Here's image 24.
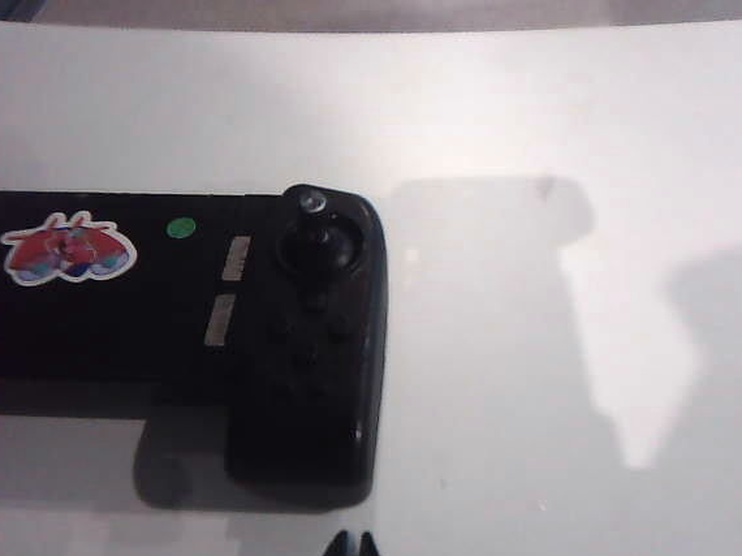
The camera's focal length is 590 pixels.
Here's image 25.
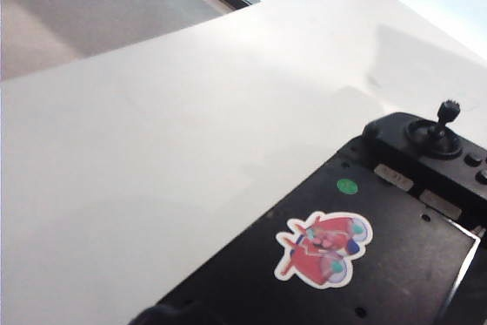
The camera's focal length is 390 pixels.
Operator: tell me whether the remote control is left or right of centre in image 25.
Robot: Right
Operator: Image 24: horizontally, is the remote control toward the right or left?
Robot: Left
